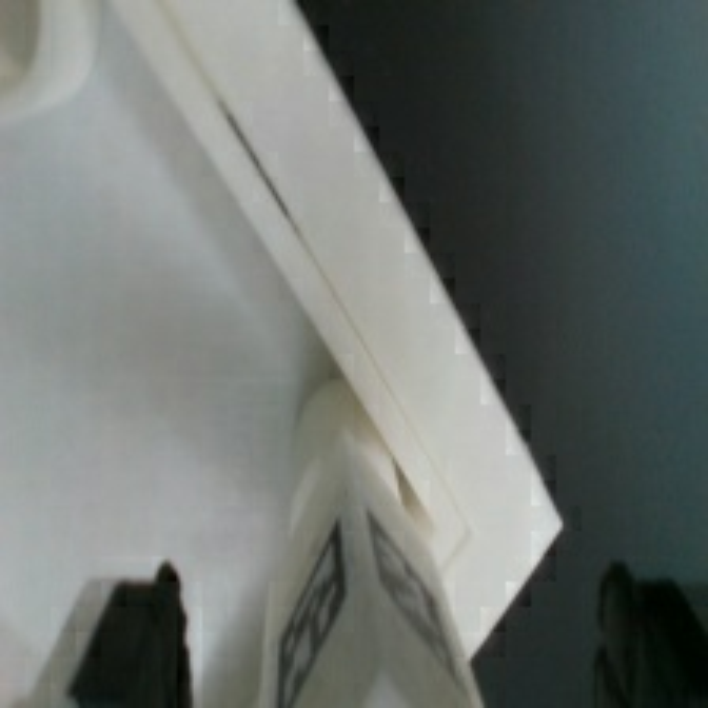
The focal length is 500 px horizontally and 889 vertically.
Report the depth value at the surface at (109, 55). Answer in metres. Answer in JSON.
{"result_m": 0.137}
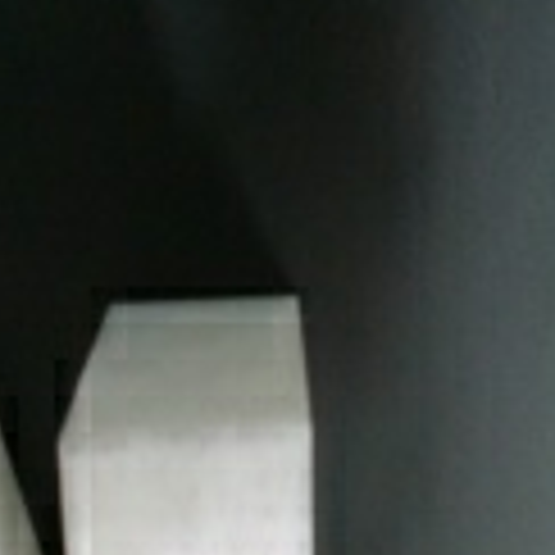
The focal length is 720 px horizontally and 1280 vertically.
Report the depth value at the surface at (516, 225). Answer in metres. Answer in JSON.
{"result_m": 0.114}
